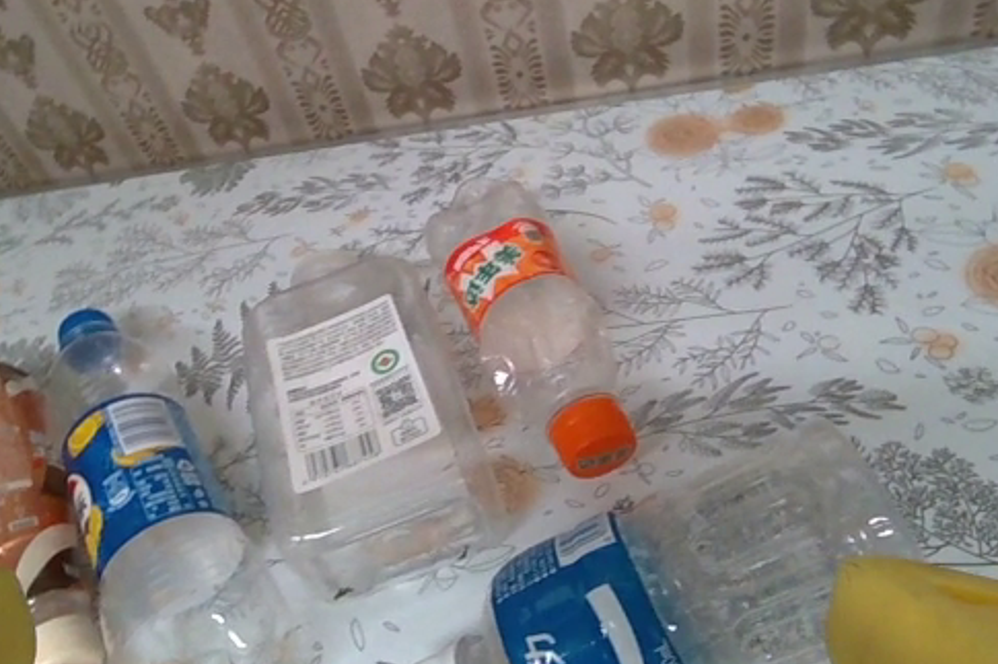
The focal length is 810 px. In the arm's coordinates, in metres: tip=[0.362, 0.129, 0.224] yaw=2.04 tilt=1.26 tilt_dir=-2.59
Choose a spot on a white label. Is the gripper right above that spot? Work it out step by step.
White label: pixel (363, 422)
Going straight down, the gripper lands: below the image
Gap right in the image ≈ -0.066 m
Gap up in the image ≈ 0.152 m
Image right, in the arm's axes = (cos(yaw), sin(yaw)) = (cos(2.04), sin(2.04)) = (-0.452, 0.892)
Image up, in the arm's axes = (-sin(yaw), cos(yaw)) = (-0.892, -0.452)
Move = gap right · image right + gap up · image up = -0.066 · (-0.452, 0.892) + 0.152 · (-0.892, -0.452) = (-0.106, -0.128) m
New position = tip + move = (0.362, 0.129) + (-0.106, -0.128) = (0.256, 0.001) m
Length of the move = √((-0.106)² + (-0.128)²) = 0.166 m
Lined up (within 0.02 m)? 0.166 ≥ 0.02, so no
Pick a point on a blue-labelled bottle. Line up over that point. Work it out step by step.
Blue-labelled bottle: pixel (620, 636)
Going straight down, the gripper lands: below the image
Gap right in the image ≈ 0.015 m
Gap up in the image ≈ 0.054 m
Image right, in the arm's axes = (cos(yaw), sin(yaw)) = (cos(2.04), sin(2.04)) = (-0.452, 0.892)
Image up, in the arm's axes = (-sin(yaw), cos(yaw)) = (-0.892, -0.452)
Move = gap right · image right + gap up · image up = 0.015 · (-0.452, 0.892) + 0.054 · (-0.892, -0.452) = (-0.055, -0.011) m
New position = tip + move = (0.362, 0.129) + (-0.055, -0.011) = (0.307, 0.118) m
Length of the move = √((-0.055)² + (-0.011)²) = 0.056 m
Lined up to begin with (within 0.02 m)? 0.056 ≥ 0.02, so no
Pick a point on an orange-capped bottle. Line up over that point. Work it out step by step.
Orange-capped bottle: pixel (527, 319)
Going straight down, the gripper lands: below the image
Gap right in the image ≈ 0.004 m
Gap up in the image ≈ 0.184 m
Image right, in the arm's axes = (cos(yaw), sin(yaw)) = (cos(2.04), sin(2.04)) = (-0.452, 0.892)
Image up, in the arm's axes = (-sin(yaw), cos(yaw)) = (-0.892, -0.452)
Move = gap right · image right + gap up · image up = 0.004 · (-0.452, 0.892) + 0.184 · (-0.892, -0.452) = (-0.166, -0.080) m
New position = tip + move = (0.362, 0.129) + (-0.166, -0.080) = (0.196, 0.049) m
Length of the move = √((-0.166)² + (-0.080)²) = 0.184 m
Lined up to begin with (within 0.02 m)? 0.184 ≥ 0.02, so no
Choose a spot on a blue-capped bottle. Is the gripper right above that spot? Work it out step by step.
Blue-capped bottle: pixel (149, 504)
Going straight down, the gripper lands: below the image
Gap right in the image ≈ -0.149 m
Gap up in the image ≈ 0.126 m
Image right, in the arm's axes = (cos(yaw), sin(yaw)) = (cos(2.04), sin(2.04)) = (-0.452, 0.892)
Image up, in the arm's axes = (-sin(yaw), cos(yaw)) = (-0.892, -0.452)
Move = gap right · image right + gap up · image up = -0.149 · (-0.452, 0.892) + 0.126 · (-0.892, -0.452) = (-0.045, -0.190) m
New position = tip + move = (0.362, 0.129) + (-0.045, -0.190) = (0.317, -0.061) m
Length of the move = √((-0.045)² + (-0.190)²) = 0.195 m
Lined up (within 0.02 m)? 0.195 ≥ 0.02, so no
